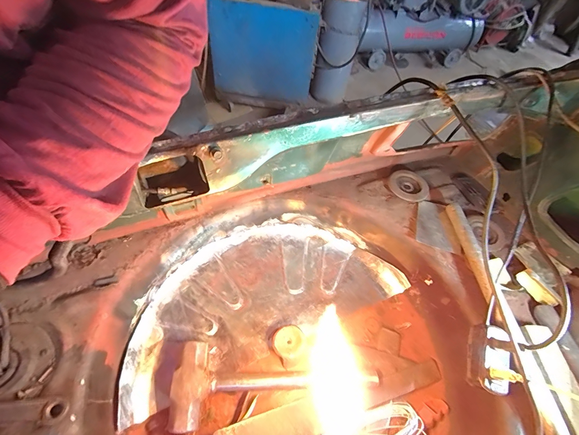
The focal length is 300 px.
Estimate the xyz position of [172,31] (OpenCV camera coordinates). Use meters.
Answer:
(-0.094, -0.149, 0.238)

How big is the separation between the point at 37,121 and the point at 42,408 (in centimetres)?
38.3

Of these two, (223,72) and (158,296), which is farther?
(223,72)

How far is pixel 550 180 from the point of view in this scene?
0.561 metres

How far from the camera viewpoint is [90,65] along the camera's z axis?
20.8 centimetres

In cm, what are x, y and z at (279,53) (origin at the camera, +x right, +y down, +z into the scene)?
(-6.2, -96.8, 176.1)

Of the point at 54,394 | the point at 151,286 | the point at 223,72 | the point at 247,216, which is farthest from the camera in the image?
the point at 223,72

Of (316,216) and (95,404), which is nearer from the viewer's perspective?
(95,404)

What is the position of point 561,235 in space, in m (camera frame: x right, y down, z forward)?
(0.514, 0.035, 0.562)

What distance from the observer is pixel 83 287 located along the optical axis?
1.559 feet

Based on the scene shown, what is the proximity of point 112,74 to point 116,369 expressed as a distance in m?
0.467

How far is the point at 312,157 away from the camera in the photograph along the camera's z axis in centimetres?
54.9

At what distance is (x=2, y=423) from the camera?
1.170 ft

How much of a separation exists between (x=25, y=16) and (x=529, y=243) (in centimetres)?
78.1

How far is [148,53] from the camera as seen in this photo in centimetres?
22.8

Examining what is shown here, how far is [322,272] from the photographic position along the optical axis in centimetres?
66.2

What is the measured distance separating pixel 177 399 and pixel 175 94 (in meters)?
0.448

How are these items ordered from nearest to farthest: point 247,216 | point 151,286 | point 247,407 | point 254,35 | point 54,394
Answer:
point 54,394
point 247,407
point 151,286
point 247,216
point 254,35

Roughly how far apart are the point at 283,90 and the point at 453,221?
1.590 meters

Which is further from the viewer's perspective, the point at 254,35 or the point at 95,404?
the point at 254,35

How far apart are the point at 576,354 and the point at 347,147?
1.607 feet

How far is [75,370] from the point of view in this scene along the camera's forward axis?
1.349ft

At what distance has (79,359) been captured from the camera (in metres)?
0.419
